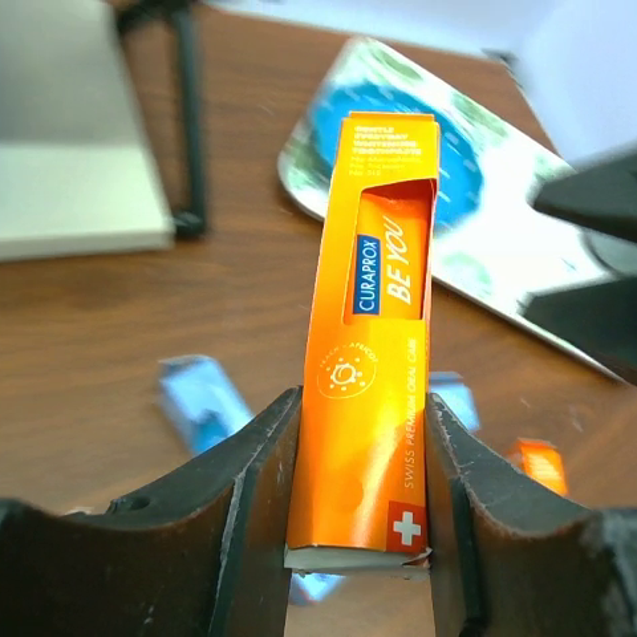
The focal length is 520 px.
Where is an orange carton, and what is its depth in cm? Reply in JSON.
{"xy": [358, 516], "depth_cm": 11.6}
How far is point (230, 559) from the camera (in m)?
0.076
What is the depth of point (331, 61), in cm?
59.3
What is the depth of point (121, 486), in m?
0.306
